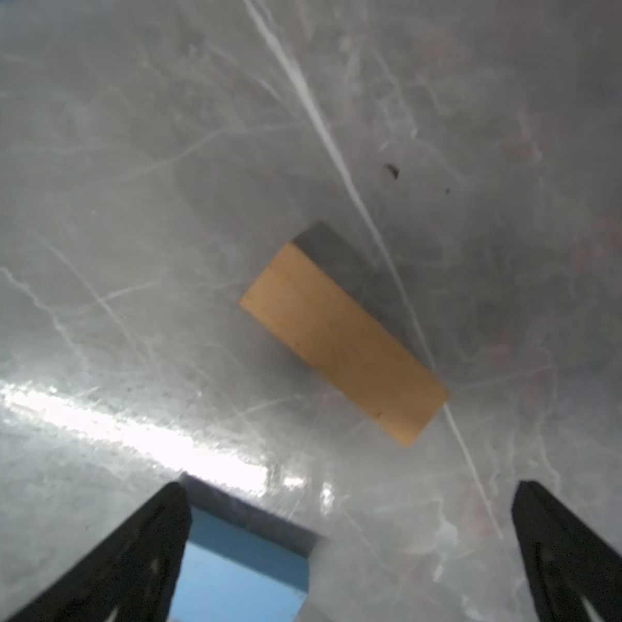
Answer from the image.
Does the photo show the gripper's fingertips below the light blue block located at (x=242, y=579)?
No.
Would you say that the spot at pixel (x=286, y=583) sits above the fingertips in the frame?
No.
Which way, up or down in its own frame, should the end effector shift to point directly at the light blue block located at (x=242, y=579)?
Shift down.
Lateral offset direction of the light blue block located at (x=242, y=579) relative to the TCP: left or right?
The answer is left.
